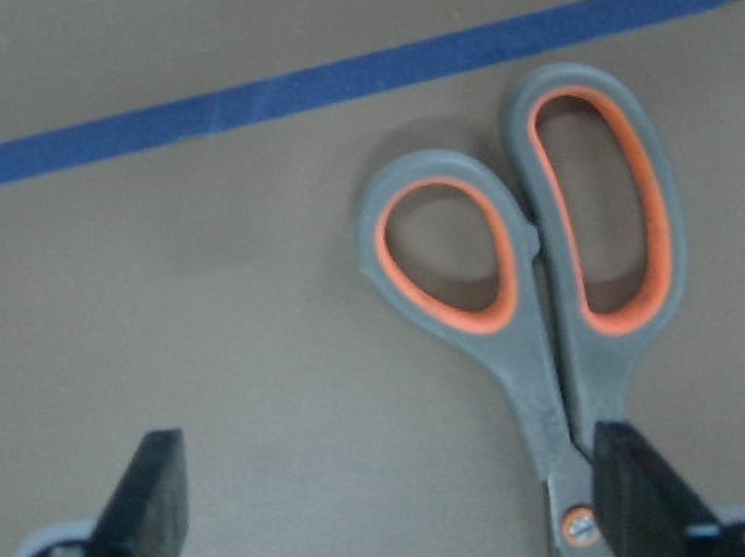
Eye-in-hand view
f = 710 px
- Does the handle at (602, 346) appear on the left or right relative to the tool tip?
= right
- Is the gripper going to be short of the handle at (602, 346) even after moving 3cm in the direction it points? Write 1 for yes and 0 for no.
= 0
